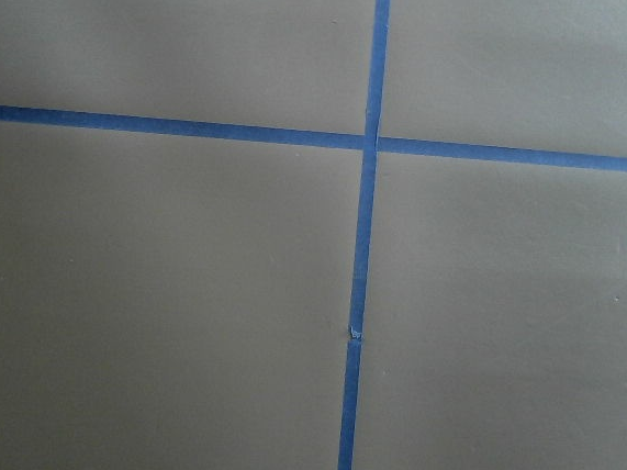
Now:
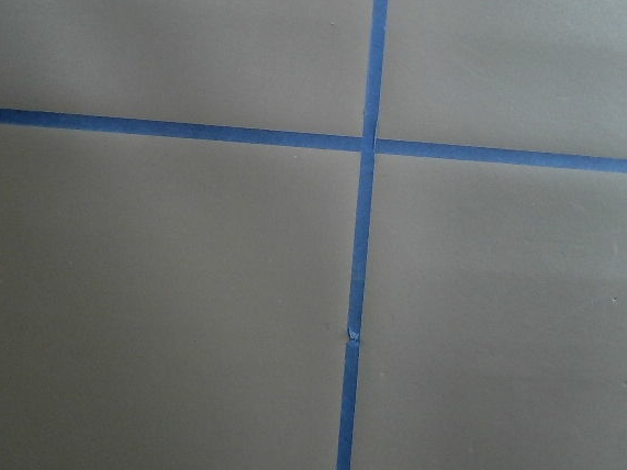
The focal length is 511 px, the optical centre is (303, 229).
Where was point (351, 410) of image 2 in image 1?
[353, 408]
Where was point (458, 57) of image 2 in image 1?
[461, 55]
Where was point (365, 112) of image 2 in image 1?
[367, 110]
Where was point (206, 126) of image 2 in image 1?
[208, 124]
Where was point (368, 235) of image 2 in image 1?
[370, 233]
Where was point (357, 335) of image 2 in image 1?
[359, 334]
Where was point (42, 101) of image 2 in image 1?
[43, 98]
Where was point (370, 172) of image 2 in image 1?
[372, 171]
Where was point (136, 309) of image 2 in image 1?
[137, 307]
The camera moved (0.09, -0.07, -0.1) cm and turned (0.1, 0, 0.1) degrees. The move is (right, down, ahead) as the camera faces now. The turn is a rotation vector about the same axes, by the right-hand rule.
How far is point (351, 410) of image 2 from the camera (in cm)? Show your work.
In image 1: (353, 408)
Lens distortion: small
Corrected for the turn = (353, 408) rotated by (-0.1, 0, -0.1) degrees = (353, 409)
Shift in x = 353 - 351 = 2 px, too small to triangulate
Depth: about 36.6 cm
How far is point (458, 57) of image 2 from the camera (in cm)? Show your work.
In image 1: (461, 55)
Lens distortion: small
Corrected for the turn = (461, 55) rotated by (-0.1, 0, -0.1) degrees = (461, 56)
Shift in x = 461 - 458 = 3 px, too small to triangulate
Depth: about 35.7 cm
